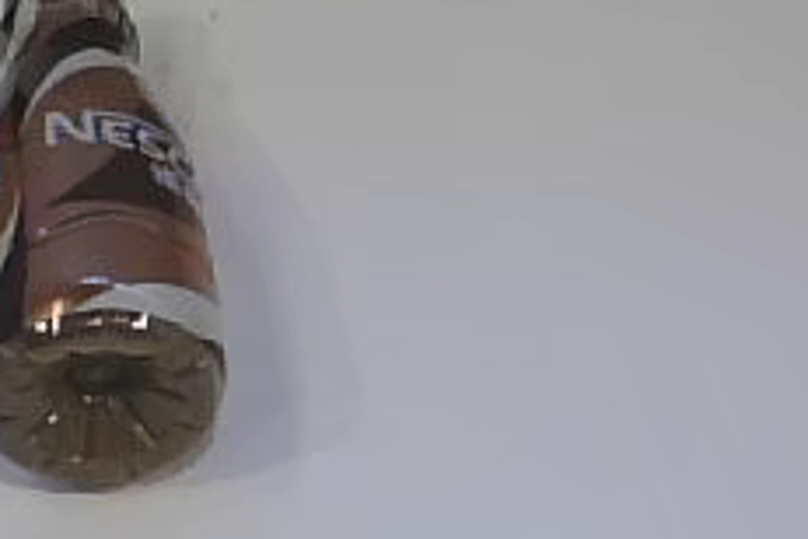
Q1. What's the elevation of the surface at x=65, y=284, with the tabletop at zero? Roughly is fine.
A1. 58 millimetres

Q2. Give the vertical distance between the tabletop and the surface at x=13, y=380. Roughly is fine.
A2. 42 millimetres

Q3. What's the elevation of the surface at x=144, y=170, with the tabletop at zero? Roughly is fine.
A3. 54 millimetres

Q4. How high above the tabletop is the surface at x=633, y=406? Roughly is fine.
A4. 0 millimetres

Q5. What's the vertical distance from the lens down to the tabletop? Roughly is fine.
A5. 328 millimetres

